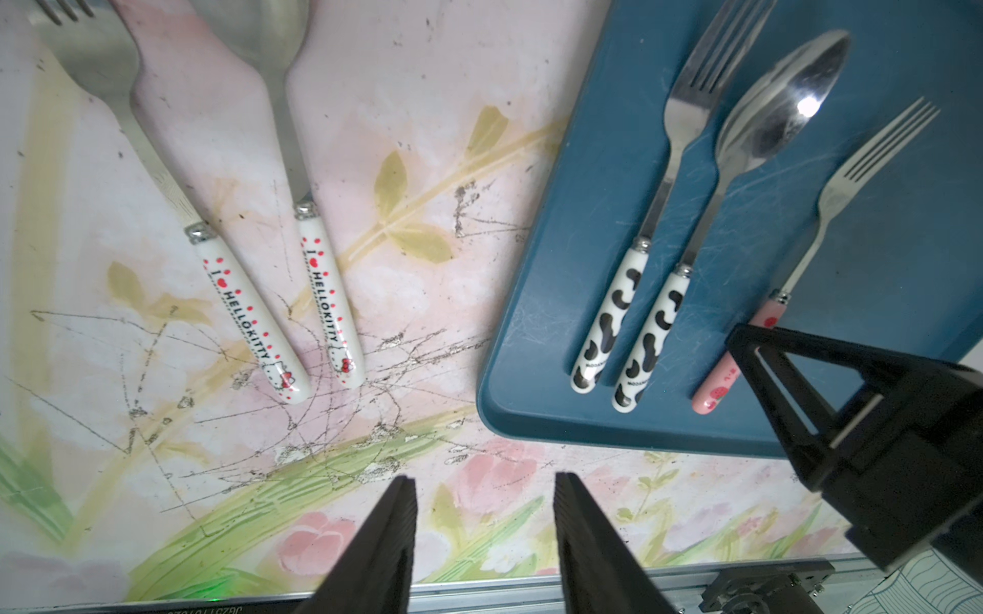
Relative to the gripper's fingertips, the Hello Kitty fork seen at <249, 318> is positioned four inches to the left, one inch up and three inches forward.
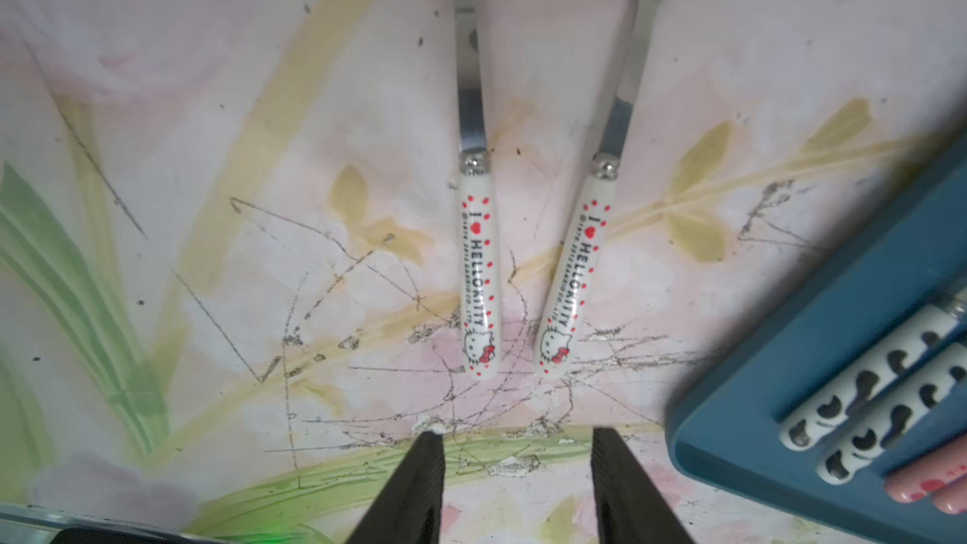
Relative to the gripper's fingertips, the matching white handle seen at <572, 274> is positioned one inch to the right, one inch up and two inches forward.
